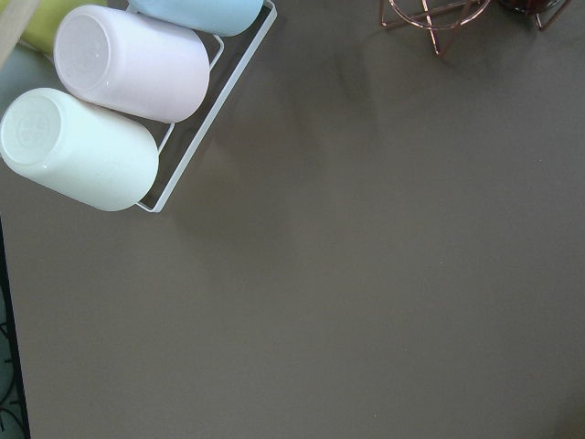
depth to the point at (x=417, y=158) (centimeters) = 38.7
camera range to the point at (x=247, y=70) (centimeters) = 41.7
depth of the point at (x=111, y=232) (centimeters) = 43.1
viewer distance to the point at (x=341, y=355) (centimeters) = 38.9
